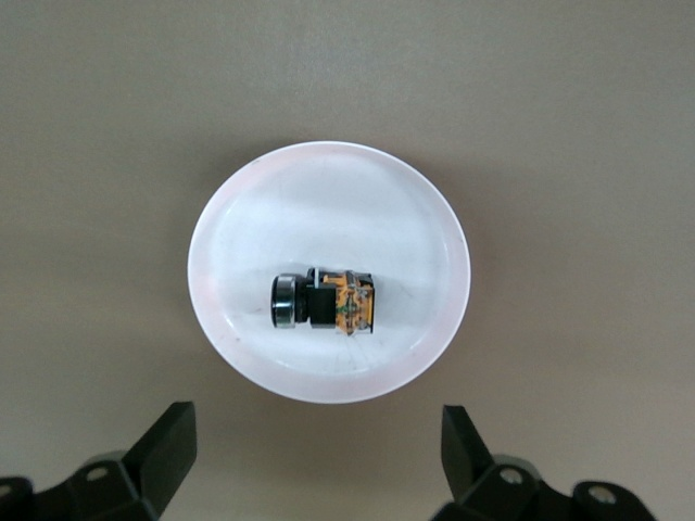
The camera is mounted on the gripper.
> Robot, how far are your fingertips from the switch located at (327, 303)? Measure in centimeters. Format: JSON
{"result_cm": 11}
